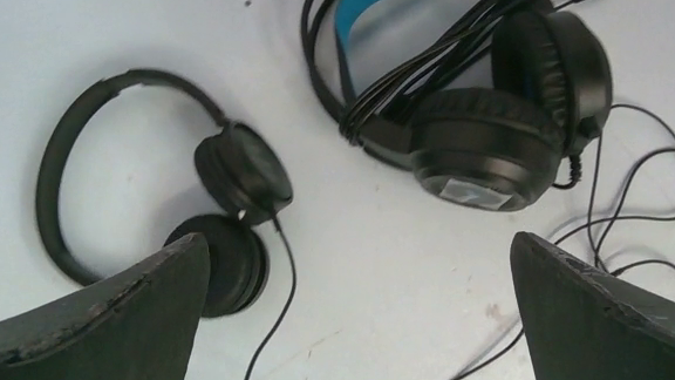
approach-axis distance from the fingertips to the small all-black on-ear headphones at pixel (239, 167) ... 0.125 metres
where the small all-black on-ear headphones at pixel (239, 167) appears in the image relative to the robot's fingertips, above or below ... above
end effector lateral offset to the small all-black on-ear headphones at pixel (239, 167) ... 0.077 metres left
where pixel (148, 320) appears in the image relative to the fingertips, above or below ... below
